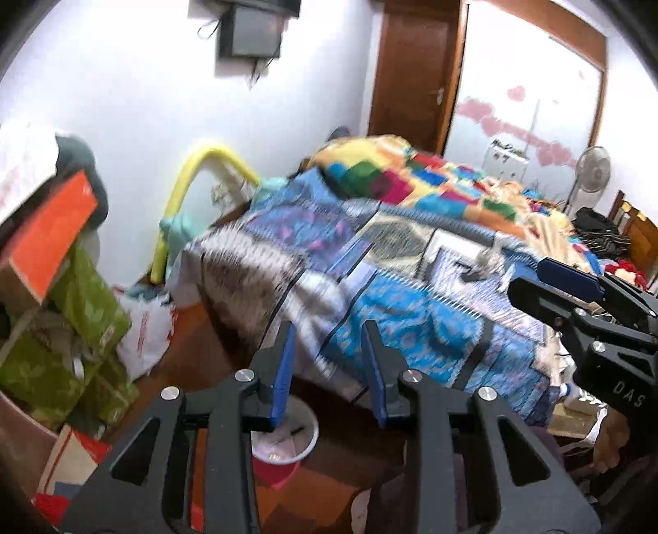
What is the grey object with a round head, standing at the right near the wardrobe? A fan
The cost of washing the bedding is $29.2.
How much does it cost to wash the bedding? Washing the bedding costs $29.2.
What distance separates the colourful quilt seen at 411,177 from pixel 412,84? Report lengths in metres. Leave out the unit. 2.167
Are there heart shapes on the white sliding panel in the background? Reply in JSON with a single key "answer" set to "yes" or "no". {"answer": "yes"}
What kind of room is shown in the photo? A bedroom
